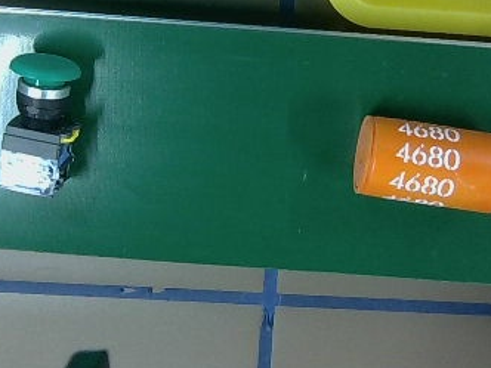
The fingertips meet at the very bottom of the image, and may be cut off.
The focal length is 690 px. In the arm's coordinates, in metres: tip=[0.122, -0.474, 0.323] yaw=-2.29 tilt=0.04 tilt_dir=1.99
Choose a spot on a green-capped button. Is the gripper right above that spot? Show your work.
Green-capped button: pixel (43, 70)
Spot straight below the gripper: (292, 147)
Offset right in the image ≈ -0.143 m
Offset up in the image ≈ 0.051 m
Image right, in the arm's axes = (cos(yaw), sin(yaw)) = (cos(-2.29), sin(-2.29)) = (-0.659, -0.752)
Image up, in the arm's axes = (-sin(yaw), cos(yaw)) = (0.752, -0.659)
Move = offset right × image right + offset up × image up = -0.143 × (-0.659, -0.752) + 0.051 × (0.752, -0.659) = (0.133, 0.074) m
New position = tip + move = (0.122, -0.474) + (0.133, 0.074) = (0.255, -0.400) m
Distance to move = √(0.133² + 0.074²) = 0.152 m
Lined up (within 0.02 m)? 0.152 ≥ 0.02, so no
